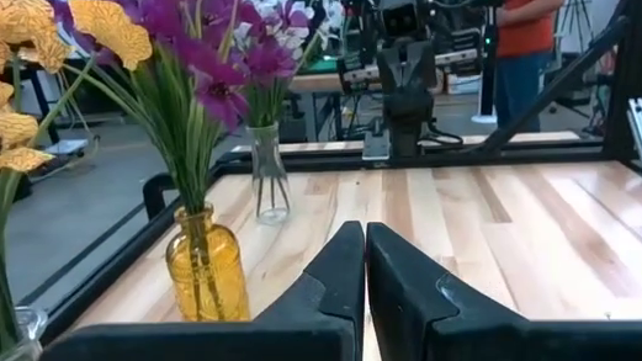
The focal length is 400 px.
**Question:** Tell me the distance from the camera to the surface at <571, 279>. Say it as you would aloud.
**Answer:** forty-one centimetres

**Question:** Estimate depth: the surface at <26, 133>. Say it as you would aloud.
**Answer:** fourteen centimetres

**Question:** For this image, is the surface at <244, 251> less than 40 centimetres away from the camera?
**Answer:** no

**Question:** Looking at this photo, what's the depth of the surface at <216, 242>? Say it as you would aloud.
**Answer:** thirty-five centimetres

